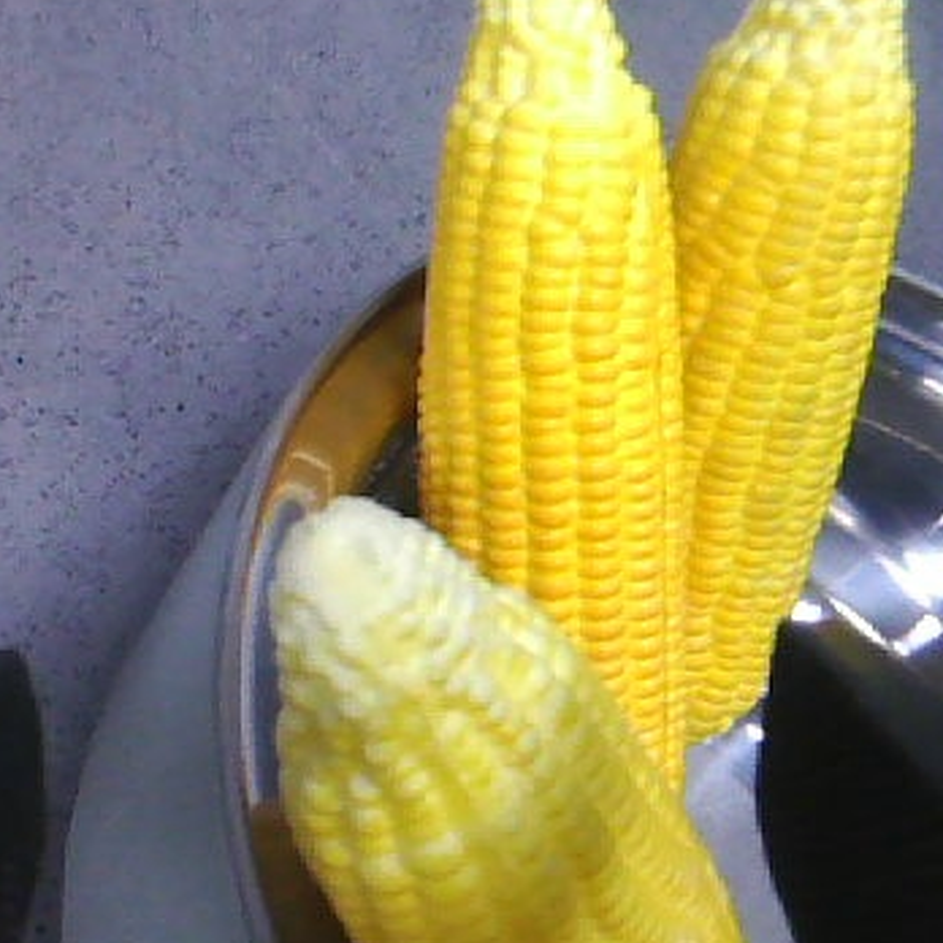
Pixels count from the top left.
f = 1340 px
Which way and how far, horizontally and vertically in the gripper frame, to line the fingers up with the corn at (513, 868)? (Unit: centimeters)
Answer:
right: 1.3, down: 3.2
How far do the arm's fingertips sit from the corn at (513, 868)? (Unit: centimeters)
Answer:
3.8
